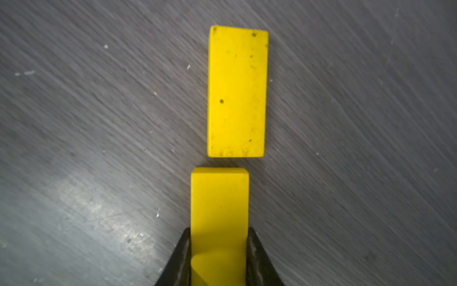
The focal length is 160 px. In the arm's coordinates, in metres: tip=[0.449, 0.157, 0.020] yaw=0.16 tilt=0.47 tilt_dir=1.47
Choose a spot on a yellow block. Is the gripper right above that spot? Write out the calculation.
Yellow block: pixel (219, 198)
Where the gripper would land: (222, 235)
Error right in the picture ≈ -0.004 m
Error up in the picture ≈ 0.025 m
Picture right, in the arm's axes = (cos(yaw), sin(yaw)) = (cos(0.16), sin(0.16)) = (0.987, 0.159)
Picture up, in the arm's axes = (-sin(yaw), cos(yaw)) = (-0.159, 0.987)
Move = error right × picture right + error up × picture up = -0.004 × (0.987, 0.159) + 0.025 × (-0.159, 0.987) = (-0.008, 0.024) m
New position = tip + move = (0.449, 0.157) + (-0.008, 0.024) = (0.441, 0.181) m
Length of the move = √((-0.008)² + 0.024²) = 0.025 m
Lined up (within 0.02 m)? 0.025 ≥ 0.02, so no
